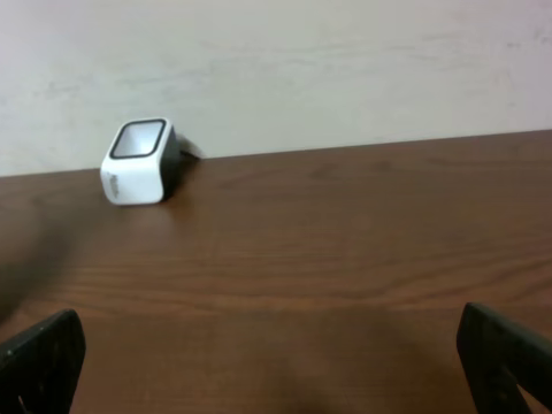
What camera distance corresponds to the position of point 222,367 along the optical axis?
0.914 ft

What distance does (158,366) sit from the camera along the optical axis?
11.23 inches

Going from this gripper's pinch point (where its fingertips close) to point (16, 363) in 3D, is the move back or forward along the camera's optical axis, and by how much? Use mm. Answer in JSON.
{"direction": "back", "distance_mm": 25}

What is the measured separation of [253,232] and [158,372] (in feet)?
0.60

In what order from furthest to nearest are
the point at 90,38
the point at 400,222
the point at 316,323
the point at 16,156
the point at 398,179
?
the point at 16,156
the point at 90,38
the point at 398,179
the point at 400,222
the point at 316,323

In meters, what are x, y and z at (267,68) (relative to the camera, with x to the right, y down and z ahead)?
(-0.013, -0.202, 0.542)

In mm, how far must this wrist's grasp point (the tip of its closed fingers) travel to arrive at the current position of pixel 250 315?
232

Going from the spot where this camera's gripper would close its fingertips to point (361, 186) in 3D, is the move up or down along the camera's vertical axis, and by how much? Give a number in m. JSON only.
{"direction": "up", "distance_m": 0.060}

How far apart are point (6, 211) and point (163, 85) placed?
306mm

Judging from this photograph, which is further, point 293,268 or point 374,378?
point 293,268

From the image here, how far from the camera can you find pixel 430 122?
0.56m

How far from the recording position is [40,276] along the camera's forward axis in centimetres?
40.1

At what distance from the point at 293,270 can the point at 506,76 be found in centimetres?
42.1

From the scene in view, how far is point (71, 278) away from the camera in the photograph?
391mm

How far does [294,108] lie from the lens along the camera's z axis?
22.40 inches

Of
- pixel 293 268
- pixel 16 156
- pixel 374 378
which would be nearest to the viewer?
pixel 374 378

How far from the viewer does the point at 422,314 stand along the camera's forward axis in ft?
0.98

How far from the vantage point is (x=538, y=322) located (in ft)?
0.92

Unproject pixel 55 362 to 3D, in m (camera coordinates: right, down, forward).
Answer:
(-0.049, 0.035, 0.081)

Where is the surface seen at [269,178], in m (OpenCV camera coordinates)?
(-0.009, -0.040, 0.530)

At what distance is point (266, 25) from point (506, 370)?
0.52 m

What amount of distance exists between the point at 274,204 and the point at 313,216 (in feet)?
0.19

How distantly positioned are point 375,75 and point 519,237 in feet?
0.96

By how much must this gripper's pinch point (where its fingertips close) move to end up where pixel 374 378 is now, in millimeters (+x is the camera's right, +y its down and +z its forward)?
(70, 83, 162)

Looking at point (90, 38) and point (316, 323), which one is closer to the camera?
point (316, 323)

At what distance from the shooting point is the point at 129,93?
0.58 meters

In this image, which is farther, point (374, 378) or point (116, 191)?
point (116, 191)
